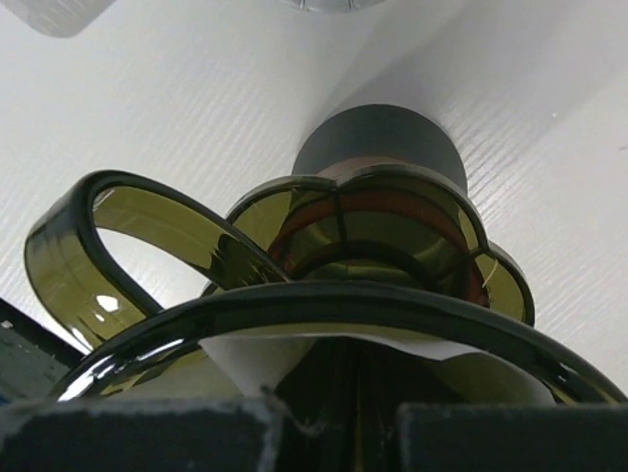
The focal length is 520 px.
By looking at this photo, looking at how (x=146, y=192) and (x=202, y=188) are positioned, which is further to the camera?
(x=202, y=188)

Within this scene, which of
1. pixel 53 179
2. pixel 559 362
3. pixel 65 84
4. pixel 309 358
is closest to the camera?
pixel 559 362

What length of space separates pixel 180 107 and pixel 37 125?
0.080m

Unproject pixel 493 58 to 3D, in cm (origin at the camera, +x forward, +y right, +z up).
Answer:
(23.8, 8.5, 8.4)

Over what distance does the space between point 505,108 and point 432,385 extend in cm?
20.0

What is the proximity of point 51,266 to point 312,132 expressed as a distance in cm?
19.3

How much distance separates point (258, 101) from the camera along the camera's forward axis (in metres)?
0.263

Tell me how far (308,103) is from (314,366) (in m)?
0.190

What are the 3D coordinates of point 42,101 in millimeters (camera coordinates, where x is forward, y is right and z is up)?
(280, -140, 69)

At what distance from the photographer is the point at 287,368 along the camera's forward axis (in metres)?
0.082

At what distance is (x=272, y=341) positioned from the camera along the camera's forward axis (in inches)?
3.27

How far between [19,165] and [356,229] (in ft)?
0.773

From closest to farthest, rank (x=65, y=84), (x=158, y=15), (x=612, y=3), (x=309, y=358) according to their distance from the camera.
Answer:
(x=309, y=358), (x=612, y=3), (x=158, y=15), (x=65, y=84)

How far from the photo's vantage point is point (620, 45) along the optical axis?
22.7 centimetres

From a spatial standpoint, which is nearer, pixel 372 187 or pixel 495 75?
pixel 372 187

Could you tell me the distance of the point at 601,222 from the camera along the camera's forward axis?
258 mm

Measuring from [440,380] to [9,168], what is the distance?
0.290 meters

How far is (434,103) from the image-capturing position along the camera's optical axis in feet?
0.820

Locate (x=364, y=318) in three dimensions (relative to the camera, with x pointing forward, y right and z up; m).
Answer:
(0.078, 0.008, -0.013)

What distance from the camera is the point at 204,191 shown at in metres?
0.285

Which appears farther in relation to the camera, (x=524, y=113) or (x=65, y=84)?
(x=65, y=84)

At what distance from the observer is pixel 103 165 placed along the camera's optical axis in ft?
0.944

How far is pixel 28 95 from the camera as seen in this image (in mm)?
280
